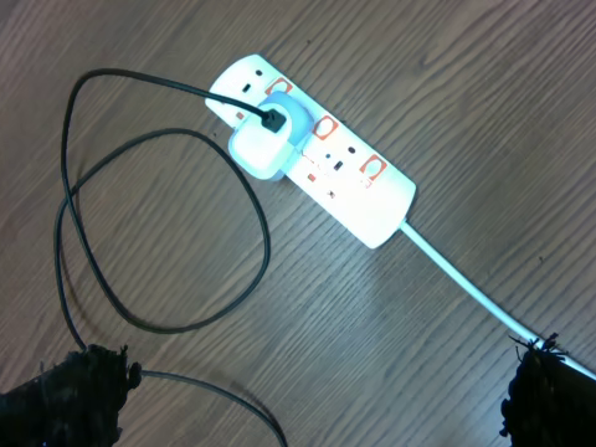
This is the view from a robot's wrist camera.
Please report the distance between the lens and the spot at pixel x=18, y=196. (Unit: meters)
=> approx. 0.450 m
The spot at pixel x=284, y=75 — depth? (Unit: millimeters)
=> approx. 377 mm
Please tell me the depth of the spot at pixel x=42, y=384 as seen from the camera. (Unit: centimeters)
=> approx. 7.2 cm
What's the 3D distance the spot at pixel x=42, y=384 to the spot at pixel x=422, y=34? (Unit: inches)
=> approx. 14.6 in
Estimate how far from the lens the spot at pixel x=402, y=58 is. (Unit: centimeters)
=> approx. 35.1 cm
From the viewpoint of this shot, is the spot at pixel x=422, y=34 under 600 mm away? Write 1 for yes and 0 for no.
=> 1
